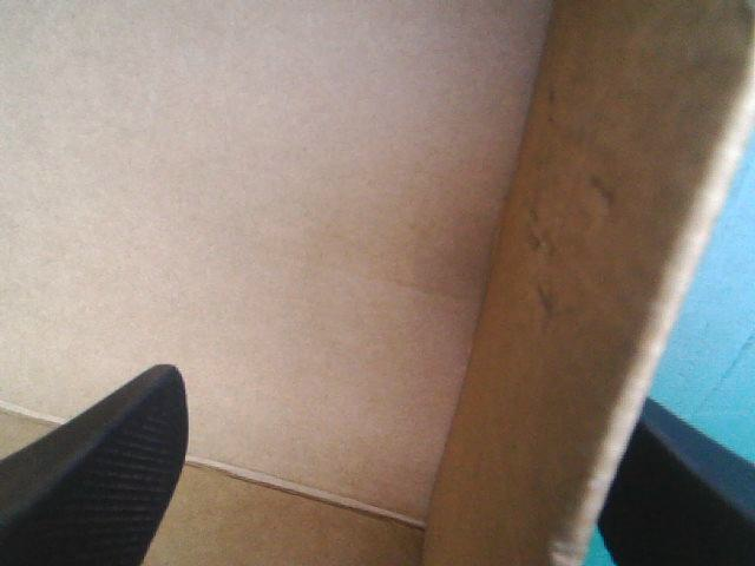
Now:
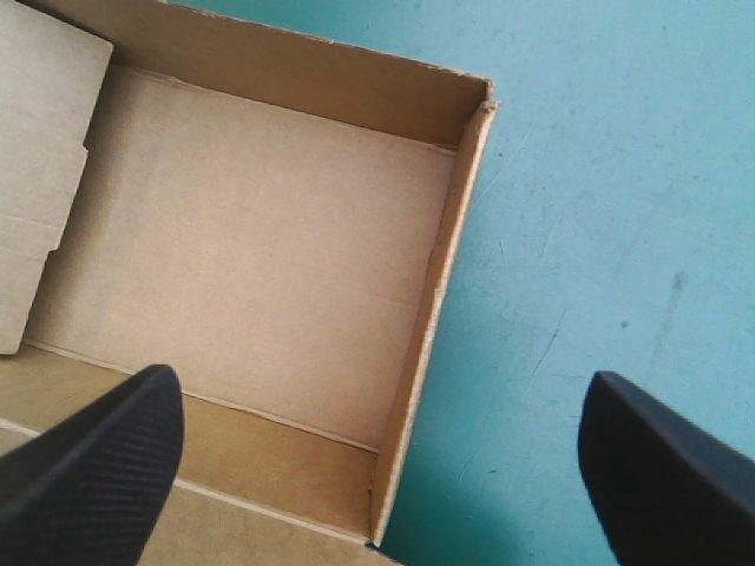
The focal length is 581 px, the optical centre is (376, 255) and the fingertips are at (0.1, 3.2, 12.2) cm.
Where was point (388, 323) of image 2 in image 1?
[424, 332]
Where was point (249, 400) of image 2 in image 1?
[207, 449]
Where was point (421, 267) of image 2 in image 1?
[483, 230]
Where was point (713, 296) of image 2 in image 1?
out of view
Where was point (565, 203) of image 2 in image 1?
out of view
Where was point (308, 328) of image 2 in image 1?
[284, 342]
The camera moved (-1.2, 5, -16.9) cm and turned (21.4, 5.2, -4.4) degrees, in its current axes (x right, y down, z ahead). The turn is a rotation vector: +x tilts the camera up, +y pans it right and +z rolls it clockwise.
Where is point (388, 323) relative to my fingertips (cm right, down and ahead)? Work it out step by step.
In image 1: (424, 332)
Lens distortion: small
Corrected for the turn = (424, 332) rotated by (-21.4, -5.2, 4.4) degrees = (357, 578)
Parallax in y = 578 − 323 = 255 px
Pixels from centre = 578 − 255 = 323 px
Depth = (focal length × move down − pixels from centre × move ahead) / parallax = (581 × 5 − 323 × (-16.9)) / 255 = (2905 − (-5458.7)) / 255 = 8363.7 / 255 = 32.8 cm
Right of the camera = (x − centre x) × depth / focal length = (388 − 376) × 32.8 / 581 = 0.7 cm
Down from the camera = (y − centre y) × depth / focal length = (323 − 255) × 32.8 / 581 = 3.8 cm
From the fingertips = (right, down, depth) − fingertips = (0.7, 3.8, 32.8) − (0.1, 3.2, 12.2) = (0.6, 0.6, 20.6) cm
Between the fingers? no
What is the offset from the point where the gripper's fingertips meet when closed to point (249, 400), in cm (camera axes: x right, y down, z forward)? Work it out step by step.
In image 1: (207, 449)
Lens distortion: small
Corrected for the turn = (207, 449) rotated by (-21.4, -5.2, 4.4) degrees = (71, 733)
Parallax in y = 733 − 400 = 333 px
Pixels from centre = 733 − 255 = 478 px
Depth = (focal length × move down − pixels from centre × move ahead) / parallax = (581 × 5 − 478 × (-16.9)) / 333 = (2905 − (-8078.2)) / 333 = 10983.2 / 333 = 33.0 cm
Right of the camera = (x − centre x) × depth / focal length = (249 − 376) × 33.0 / 581 = -7.2 cm
Down from the camera = (y − centre y) × depth / focal length = (400 − 255) × 33.0 / 581 = 8.2 cm
From the fingertips = (right, down, depth) − fingertips = (-7.2, 8.2, 33.0) − (0.1, 3.2, 12.2) = (-7.3, 5.0, 20.8) cm
Between the fingers? no
